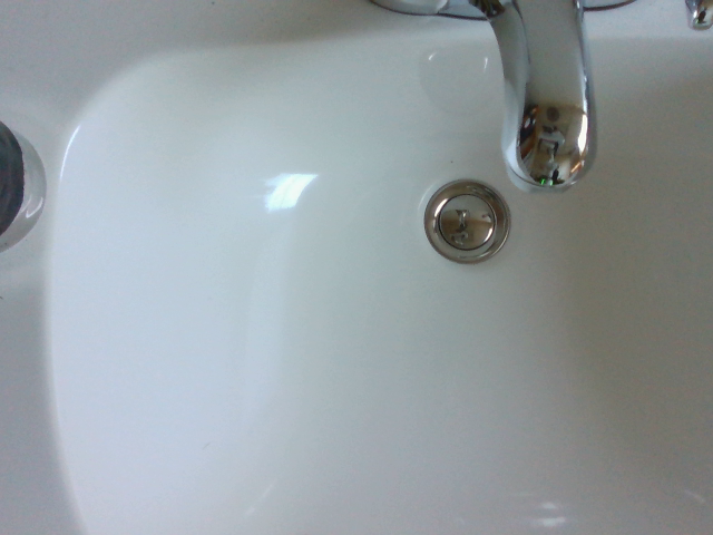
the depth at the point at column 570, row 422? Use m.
Around 0.357 m.
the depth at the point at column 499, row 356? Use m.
Around 0.360 m.
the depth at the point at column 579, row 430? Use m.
Around 0.357 m.
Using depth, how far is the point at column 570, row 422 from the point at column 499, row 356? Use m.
It's about 0.050 m.
